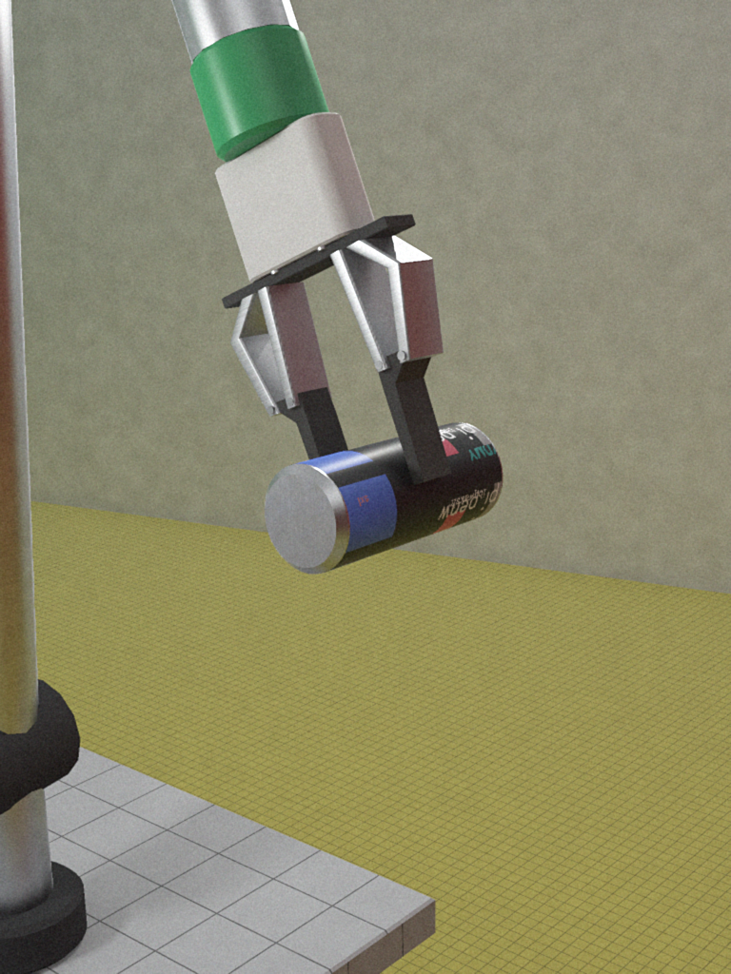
Give the depth of the can at (377, 499) relative to the camera. I need it in mm. A rough figure will do. Number only. Answer: 685
Can you measure the surface at (629, 146) to the can at (377, 499)? I need it in mm. A rough figure will do. Number only. Answer: 3360
So how far away from us is the surface at (1, 789) in this picture? I need it in mm. A rough figure will do. Number only. Answer: 900
What is the distance between the camera and the surface at (9, 939)? I need it in mm. A rough figure will do. Number only. Answer: 928
